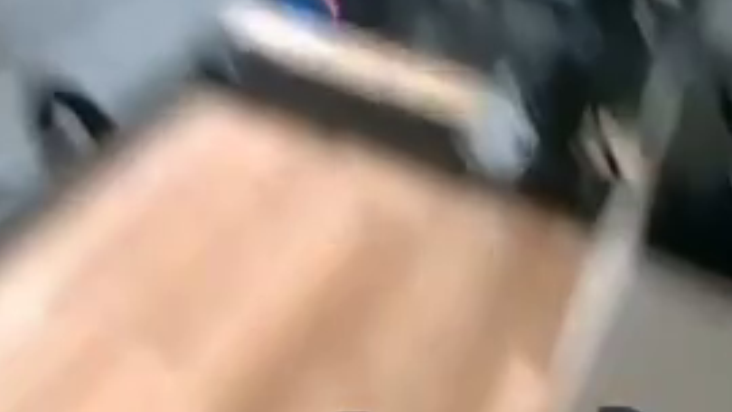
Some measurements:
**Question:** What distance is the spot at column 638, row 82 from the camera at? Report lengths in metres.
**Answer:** around 0.750 metres

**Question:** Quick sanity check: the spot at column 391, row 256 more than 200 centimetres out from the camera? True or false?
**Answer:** false

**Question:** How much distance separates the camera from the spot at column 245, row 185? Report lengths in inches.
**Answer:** around 31.8 inches

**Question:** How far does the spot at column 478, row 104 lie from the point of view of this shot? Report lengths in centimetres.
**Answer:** around 95.8 centimetres

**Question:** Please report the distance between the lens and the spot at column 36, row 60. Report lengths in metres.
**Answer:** around 2.601 metres

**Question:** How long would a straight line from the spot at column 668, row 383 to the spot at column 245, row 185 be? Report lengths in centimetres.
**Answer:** around 44.2 centimetres

